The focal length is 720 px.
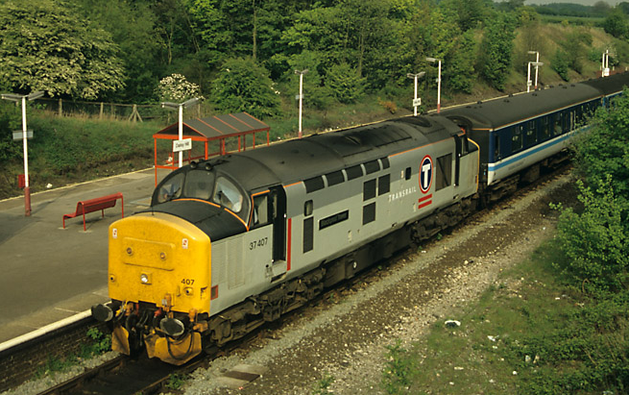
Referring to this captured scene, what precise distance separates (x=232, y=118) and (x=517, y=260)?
12.2 m

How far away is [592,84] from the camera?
38599 millimetres

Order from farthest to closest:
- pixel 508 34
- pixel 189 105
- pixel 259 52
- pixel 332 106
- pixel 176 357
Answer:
pixel 508 34, pixel 259 52, pixel 332 106, pixel 189 105, pixel 176 357

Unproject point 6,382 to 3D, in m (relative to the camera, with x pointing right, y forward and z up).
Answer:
(-5.39, 12.56, -3.22)

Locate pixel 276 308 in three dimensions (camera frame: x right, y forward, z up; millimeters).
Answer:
(-798, 14920, -2313)

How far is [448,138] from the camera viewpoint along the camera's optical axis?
22039 mm

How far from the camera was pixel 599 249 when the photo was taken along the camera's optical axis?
17278 mm

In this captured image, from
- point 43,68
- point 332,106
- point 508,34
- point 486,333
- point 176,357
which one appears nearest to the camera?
point 176,357

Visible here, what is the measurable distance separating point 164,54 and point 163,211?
5369 centimetres

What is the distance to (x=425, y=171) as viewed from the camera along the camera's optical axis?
20.4 meters

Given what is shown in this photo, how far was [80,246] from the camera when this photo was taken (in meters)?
20.1

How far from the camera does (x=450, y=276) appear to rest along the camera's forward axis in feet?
62.8

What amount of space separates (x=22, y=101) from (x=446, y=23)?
45.7 m

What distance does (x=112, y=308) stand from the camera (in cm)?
1340

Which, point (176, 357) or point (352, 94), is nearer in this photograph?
point (176, 357)

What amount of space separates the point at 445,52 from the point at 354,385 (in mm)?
50262

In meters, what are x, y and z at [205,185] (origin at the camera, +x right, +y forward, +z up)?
(-2.08, 13.75, 0.24)

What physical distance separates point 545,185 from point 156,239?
2186cm

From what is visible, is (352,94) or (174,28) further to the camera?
(174,28)

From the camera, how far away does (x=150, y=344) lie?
13.1 metres

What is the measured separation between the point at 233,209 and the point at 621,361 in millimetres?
7582

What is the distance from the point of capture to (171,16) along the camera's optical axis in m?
63.2

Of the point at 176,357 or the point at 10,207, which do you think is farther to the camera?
the point at 10,207
